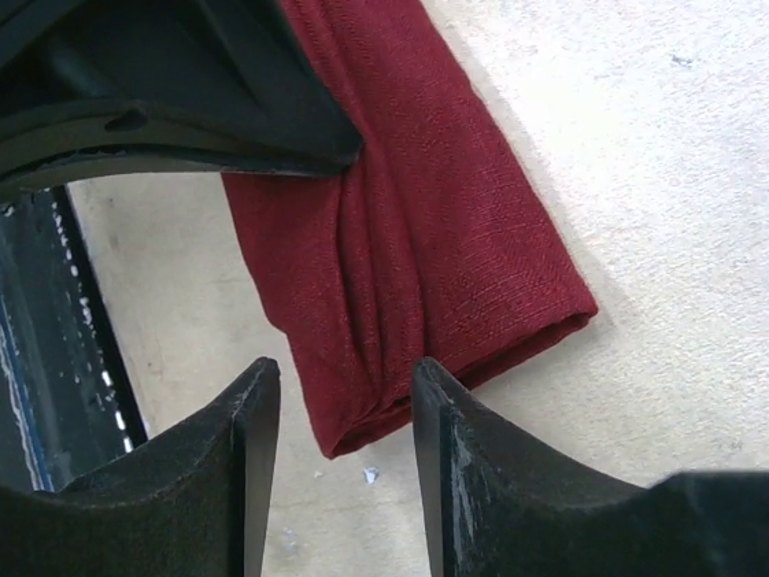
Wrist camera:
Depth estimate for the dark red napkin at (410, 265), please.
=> 0.176 m
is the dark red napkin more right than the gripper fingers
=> Yes
